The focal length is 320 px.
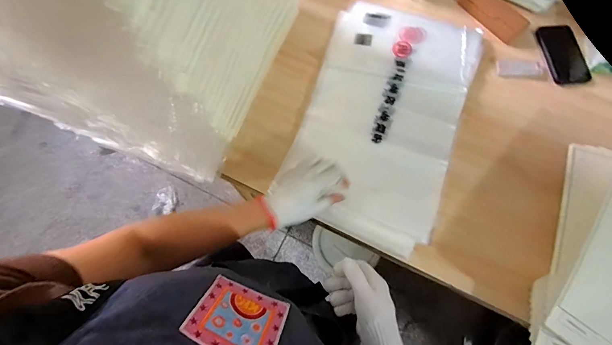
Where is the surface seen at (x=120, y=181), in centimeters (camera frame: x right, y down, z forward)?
(-87.7, 4.3, 149.6)

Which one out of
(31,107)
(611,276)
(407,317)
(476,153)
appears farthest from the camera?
(407,317)

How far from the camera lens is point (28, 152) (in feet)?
5.201

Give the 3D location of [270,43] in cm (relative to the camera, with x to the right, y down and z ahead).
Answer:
(-7.3, -26.8, 65.7)

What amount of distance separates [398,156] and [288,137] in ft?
0.719

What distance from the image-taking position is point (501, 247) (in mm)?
566

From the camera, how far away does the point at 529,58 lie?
683 mm

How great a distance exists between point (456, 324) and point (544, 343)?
35.62 inches

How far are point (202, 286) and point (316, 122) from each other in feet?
1.354

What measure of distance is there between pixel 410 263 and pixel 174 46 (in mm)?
487

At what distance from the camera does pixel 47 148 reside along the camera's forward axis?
158.9cm

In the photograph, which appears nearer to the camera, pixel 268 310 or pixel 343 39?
pixel 268 310

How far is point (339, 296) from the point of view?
0.476m

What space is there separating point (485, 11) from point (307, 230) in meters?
1.002

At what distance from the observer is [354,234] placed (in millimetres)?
585

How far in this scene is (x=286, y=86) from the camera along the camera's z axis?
2.227ft

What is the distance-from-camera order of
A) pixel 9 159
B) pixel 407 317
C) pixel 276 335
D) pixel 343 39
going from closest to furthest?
pixel 276 335 < pixel 343 39 < pixel 407 317 < pixel 9 159

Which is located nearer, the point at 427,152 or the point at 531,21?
the point at 427,152

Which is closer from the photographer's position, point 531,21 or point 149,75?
point 149,75

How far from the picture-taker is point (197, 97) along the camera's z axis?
0.409 meters

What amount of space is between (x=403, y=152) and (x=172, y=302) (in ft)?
1.550

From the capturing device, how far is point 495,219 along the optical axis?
0.577 m

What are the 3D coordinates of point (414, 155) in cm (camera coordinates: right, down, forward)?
(20.6, -3.2, 60.0)
